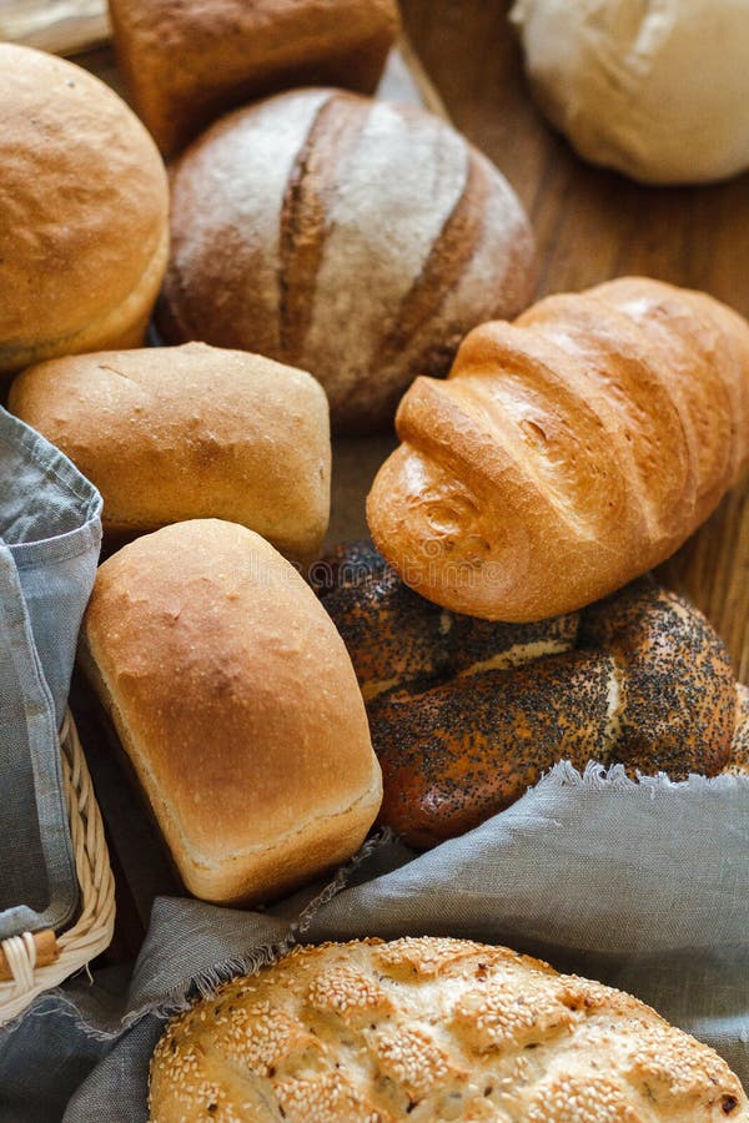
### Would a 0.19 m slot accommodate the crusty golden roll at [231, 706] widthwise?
Yes.

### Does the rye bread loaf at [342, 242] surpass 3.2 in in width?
Yes.

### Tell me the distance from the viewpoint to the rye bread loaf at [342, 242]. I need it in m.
~0.903 m.

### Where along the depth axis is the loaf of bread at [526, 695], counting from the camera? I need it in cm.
~84.7 cm.

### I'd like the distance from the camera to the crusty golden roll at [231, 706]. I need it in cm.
~75.3 cm.

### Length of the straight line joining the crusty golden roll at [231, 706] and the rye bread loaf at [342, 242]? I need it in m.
~0.288 m.

